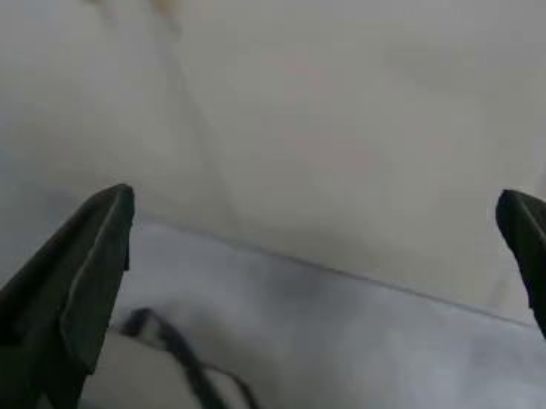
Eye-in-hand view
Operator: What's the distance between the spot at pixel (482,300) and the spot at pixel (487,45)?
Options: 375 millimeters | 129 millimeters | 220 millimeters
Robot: 375 millimeters
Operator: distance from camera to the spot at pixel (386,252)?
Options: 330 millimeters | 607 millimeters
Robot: 607 millimeters
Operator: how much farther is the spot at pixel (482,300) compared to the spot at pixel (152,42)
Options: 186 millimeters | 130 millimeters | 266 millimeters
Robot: 130 millimeters
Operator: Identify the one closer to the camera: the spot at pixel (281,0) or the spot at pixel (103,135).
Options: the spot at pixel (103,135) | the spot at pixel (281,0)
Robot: the spot at pixel (281,0)
